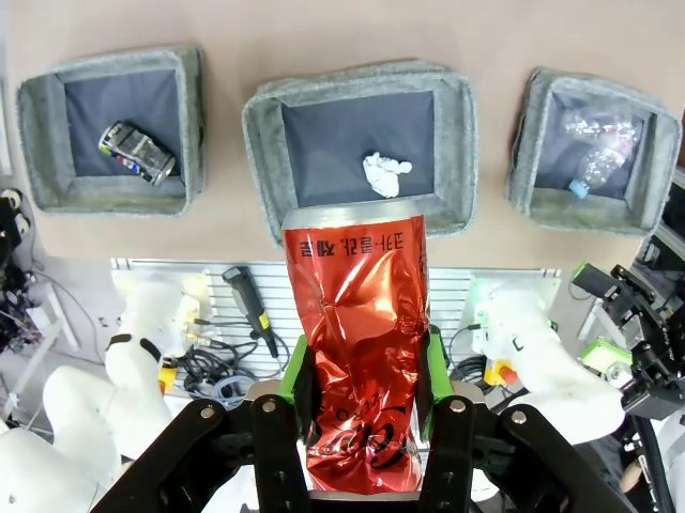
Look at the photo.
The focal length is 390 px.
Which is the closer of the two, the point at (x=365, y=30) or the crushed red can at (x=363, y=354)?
The crushed red can at (x=363, y=354)
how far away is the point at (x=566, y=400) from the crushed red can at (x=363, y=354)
53.2 cm
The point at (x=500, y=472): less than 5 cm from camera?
No
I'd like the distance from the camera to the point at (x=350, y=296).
13.1 cm
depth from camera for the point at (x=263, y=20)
43.5 cm
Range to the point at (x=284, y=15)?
43.7 cm
